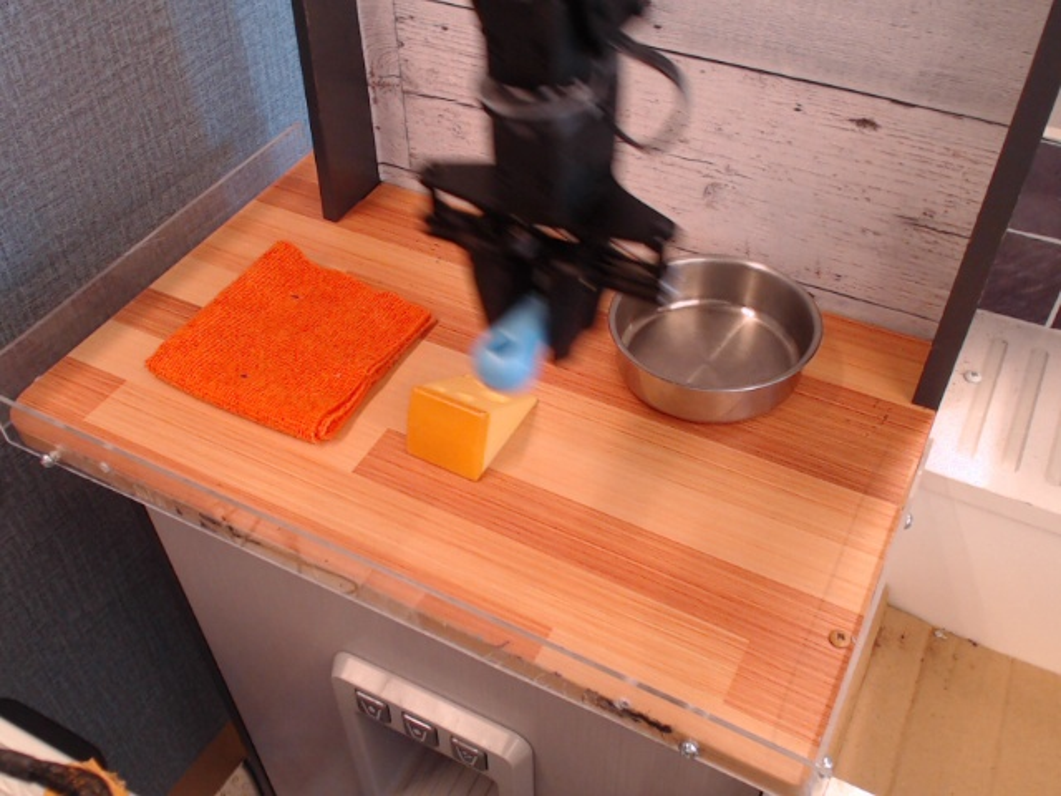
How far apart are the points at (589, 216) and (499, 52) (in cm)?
6.6
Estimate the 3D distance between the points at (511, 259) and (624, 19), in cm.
10.0
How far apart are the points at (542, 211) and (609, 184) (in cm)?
3.2
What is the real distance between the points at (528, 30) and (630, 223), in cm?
7.6
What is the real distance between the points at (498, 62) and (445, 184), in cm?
6.2
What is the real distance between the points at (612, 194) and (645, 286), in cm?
3.5
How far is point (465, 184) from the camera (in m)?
0.370
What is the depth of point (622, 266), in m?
0.362
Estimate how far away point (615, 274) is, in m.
0.362
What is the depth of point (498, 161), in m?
0.345
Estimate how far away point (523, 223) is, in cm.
35.4
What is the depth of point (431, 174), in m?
0.375
